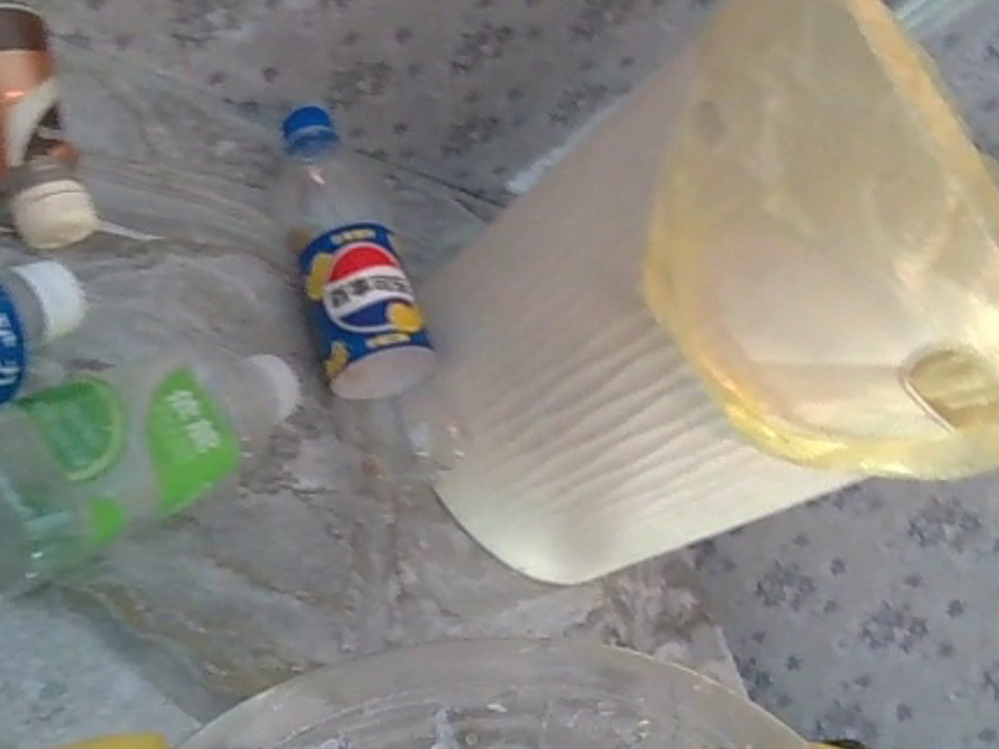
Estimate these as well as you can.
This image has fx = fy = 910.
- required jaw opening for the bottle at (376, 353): 0.051 m
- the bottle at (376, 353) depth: 0.460 m
